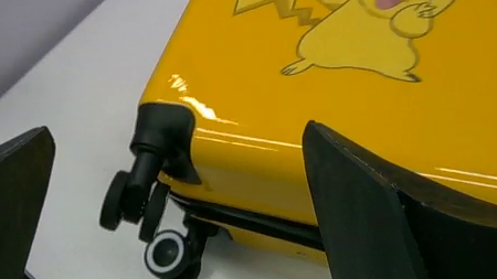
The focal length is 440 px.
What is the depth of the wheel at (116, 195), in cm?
36.5
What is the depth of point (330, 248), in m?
0.122
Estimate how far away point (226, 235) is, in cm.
52.8
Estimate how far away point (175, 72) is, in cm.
41.0
